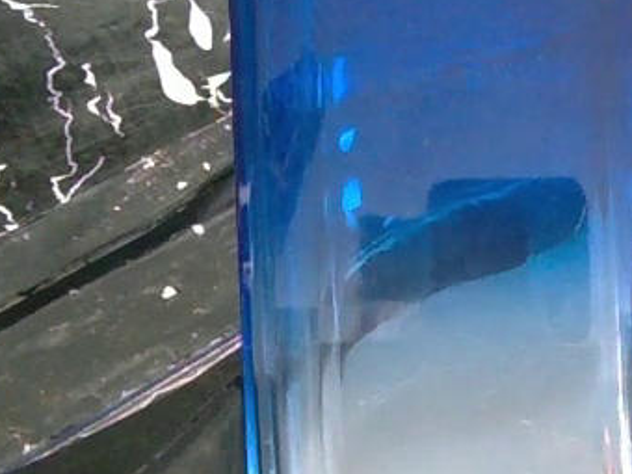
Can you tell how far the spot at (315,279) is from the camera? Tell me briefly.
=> Depth: 10.5 cm.
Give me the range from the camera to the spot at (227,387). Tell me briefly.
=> Looks like 11.3 cm.
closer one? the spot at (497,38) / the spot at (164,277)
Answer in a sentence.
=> I'd say the spot at (497,38).
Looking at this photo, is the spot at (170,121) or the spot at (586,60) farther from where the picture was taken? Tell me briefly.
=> The spot at (170,121).
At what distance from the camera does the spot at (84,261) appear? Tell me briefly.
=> Depth: 31.1 cm.
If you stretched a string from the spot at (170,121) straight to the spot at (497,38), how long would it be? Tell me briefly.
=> Looks like 19.9 cm.
